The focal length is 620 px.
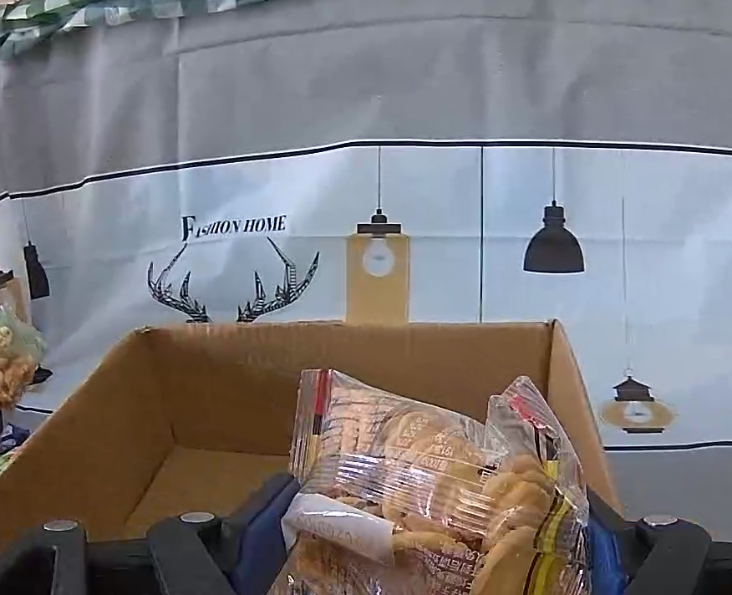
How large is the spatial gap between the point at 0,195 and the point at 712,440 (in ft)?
2.478

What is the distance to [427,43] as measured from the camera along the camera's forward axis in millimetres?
578

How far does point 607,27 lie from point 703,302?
28.7 centimetres

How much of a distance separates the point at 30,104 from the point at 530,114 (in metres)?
0.570

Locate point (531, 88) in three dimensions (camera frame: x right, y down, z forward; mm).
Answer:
(155, -203, 565)

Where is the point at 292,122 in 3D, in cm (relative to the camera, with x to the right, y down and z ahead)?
(-7.6, -17.8, 61.8)

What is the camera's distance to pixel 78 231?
2.187ft

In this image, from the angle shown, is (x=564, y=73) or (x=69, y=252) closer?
(x=564, y=73)

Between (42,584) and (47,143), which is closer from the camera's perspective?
(42,584)

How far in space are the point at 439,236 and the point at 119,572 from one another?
534mm

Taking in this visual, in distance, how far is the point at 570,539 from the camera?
10.6 centimetres

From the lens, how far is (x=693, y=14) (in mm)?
525

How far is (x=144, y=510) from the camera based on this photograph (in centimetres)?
38.2

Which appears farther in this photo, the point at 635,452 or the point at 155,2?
the point at 155,2

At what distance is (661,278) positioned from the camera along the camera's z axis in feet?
1.789

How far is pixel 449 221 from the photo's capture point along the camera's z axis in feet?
1.953

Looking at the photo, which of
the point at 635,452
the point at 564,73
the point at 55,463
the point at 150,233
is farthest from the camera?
the point at 150,233

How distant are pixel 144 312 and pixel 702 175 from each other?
0.583 metres

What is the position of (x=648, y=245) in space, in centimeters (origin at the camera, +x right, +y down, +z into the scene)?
(26.7, -5.3, 55.2)

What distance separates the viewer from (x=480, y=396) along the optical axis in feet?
1.224

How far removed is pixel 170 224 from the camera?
2.135 feet

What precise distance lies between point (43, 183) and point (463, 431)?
2.298 ft

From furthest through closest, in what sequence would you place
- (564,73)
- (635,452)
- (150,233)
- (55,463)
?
1. (150,233)
2. (564,73)
3. (635,452)
4. (55,463)
